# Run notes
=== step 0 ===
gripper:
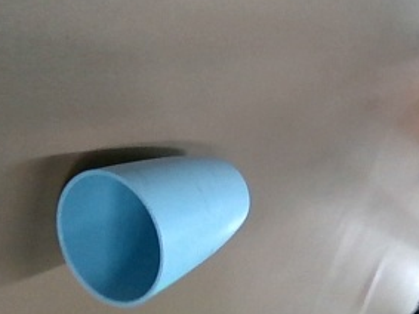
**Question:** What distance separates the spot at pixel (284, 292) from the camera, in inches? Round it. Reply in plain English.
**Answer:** The camera is separated from the spot at pixel (284, 292) by 27 inches.

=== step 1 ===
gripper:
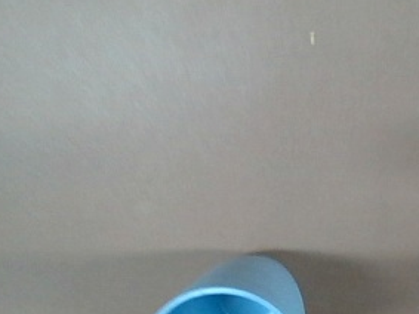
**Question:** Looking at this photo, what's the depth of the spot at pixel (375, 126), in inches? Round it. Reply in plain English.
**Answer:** In camera coordinates, the spot at pixel (375, 126) has a depth of 13 inches.

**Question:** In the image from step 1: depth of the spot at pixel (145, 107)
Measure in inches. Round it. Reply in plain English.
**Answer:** The camera sees the spot at pixel (145, 107) at a depth of 15 inches.

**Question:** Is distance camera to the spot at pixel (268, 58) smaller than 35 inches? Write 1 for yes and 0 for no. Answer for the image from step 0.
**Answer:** 1

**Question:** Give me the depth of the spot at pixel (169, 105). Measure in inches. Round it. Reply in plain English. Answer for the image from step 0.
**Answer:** The depth of the spot at pixel (169, 105) is 15 inches.

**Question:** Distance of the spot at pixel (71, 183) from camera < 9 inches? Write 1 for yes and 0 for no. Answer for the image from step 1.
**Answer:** 0

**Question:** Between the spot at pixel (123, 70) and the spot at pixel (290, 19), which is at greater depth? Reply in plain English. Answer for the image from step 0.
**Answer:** Between the spot at pixel (123, 70) and the spot at pixel (290, 19), the object deeper in the scene is the spot at pixel (290, 19).

